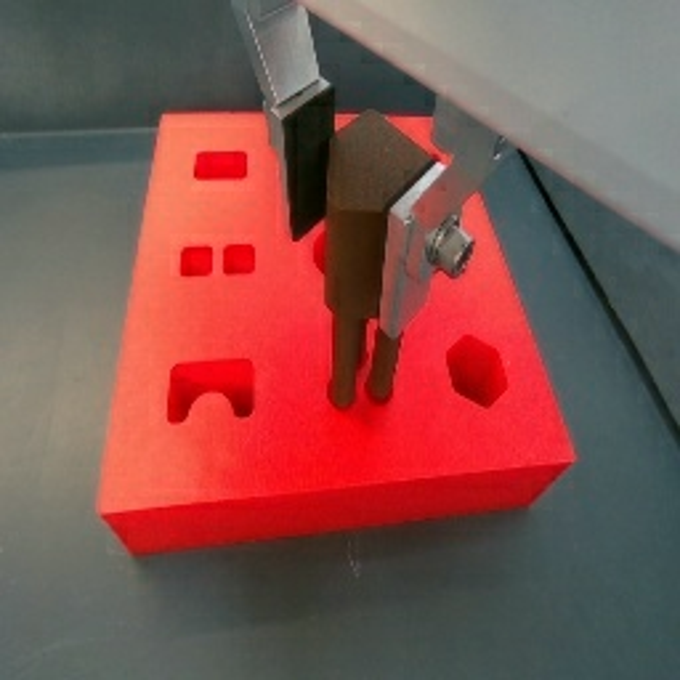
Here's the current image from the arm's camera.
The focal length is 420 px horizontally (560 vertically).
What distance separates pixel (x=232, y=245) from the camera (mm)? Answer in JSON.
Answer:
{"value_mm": 254}
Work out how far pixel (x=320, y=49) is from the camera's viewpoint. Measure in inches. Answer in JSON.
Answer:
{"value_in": 14.8}
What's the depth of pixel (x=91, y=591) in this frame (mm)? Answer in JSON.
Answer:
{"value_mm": 206}
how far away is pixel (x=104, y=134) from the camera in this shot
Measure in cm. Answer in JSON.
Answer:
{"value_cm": 36.9}
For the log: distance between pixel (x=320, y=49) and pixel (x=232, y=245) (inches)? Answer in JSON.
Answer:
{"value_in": 8.1}
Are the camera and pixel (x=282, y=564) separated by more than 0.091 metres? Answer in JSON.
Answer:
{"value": true}
